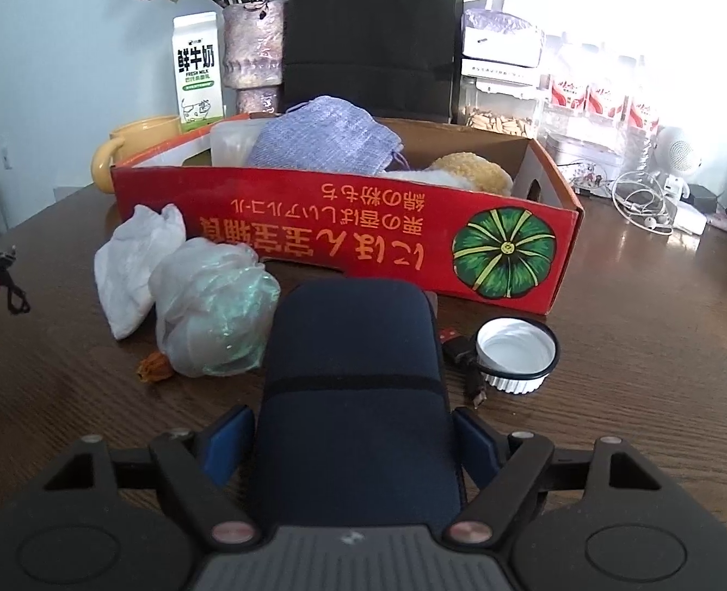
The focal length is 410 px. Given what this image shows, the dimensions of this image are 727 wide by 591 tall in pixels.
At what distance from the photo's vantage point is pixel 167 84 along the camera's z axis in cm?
73.1

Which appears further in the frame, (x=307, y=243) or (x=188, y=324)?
(x=307, y=243)

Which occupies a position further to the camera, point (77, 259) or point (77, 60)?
point (77, 60)

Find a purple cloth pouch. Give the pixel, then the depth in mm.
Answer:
(331,138), 306 mm

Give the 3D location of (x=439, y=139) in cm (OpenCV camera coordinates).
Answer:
(8.1, -16.7, 40.5)

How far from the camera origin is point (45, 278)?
26.2 cm

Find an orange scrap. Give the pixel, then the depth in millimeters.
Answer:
(154, 367), 176 millimeters

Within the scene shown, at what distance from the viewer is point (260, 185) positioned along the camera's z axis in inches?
9.24

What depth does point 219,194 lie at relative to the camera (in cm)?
24.6

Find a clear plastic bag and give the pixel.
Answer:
(211, 307)

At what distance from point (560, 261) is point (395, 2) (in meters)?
0.455

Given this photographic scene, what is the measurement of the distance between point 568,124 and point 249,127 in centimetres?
46.4

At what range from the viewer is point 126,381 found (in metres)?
0.177

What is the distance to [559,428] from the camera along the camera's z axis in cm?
16.4

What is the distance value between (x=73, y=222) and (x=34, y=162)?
44.18 inches

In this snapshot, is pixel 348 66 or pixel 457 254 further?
pixel 348 66

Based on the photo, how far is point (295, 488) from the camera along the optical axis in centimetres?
10.1

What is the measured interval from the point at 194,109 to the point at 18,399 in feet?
1.784

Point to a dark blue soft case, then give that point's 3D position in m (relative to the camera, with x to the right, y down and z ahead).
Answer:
[353,361], at (-0.003, 0.022, 0.135)

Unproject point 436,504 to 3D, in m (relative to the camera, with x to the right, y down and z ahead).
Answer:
(0.020, 0.057, 0.099)

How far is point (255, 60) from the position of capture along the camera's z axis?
21.16 inches

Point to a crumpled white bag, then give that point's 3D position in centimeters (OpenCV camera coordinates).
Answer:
(135, 263), at (-13.4, -2.0, 21.1)

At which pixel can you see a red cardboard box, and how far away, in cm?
(299,220), 24.3 cm
